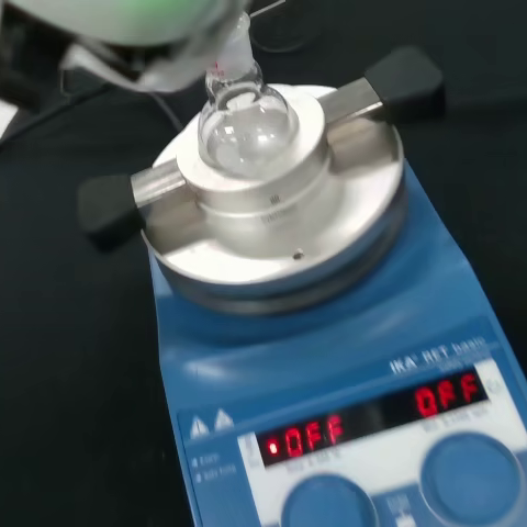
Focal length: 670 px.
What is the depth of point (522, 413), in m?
0.292
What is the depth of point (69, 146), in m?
0.582
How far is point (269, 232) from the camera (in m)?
0.325
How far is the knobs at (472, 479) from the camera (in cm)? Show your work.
Actual span ≈ 4.0 cm
Edge pixels: (421, 479), (519, 479)
Span in the image = 519 − 421 = 98 px
Distance from the camera = focal length × actual span ÷ span in the image = 670 × 4.0 ÷ 98 = 27.3 cm
